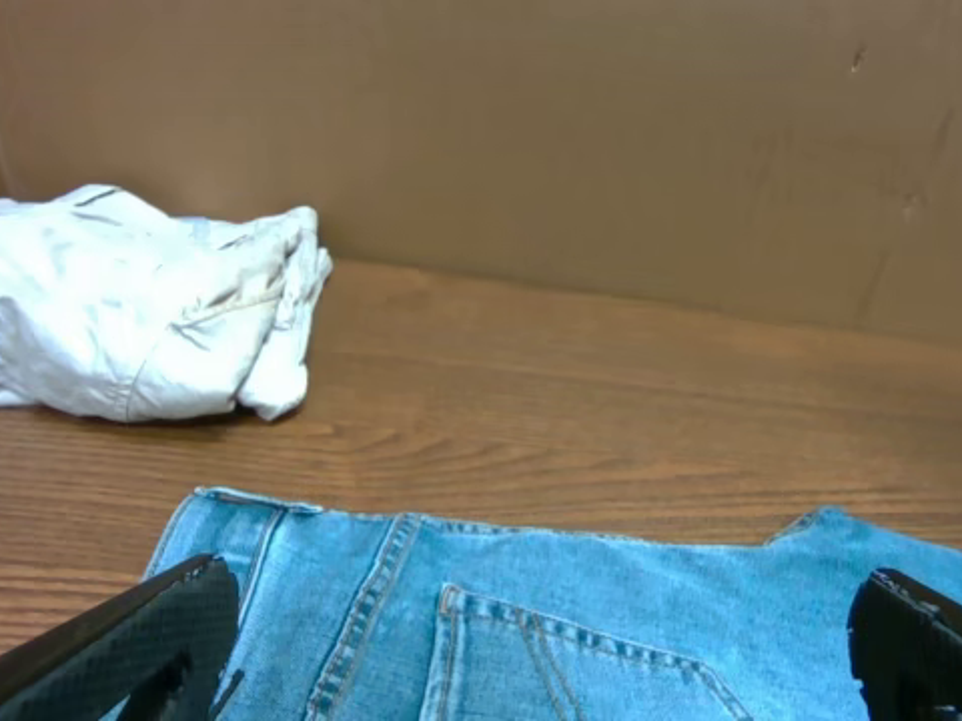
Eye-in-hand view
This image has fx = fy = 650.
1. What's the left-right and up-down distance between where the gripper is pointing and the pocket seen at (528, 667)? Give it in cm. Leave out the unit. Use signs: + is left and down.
[0.9, 14.9]
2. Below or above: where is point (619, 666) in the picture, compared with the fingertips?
below
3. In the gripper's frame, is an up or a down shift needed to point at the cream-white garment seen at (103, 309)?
down
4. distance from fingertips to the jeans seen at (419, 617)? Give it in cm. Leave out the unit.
19.5
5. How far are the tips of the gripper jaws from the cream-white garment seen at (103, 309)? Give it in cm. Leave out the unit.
37.1
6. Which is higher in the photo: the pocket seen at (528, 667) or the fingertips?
the fingertips
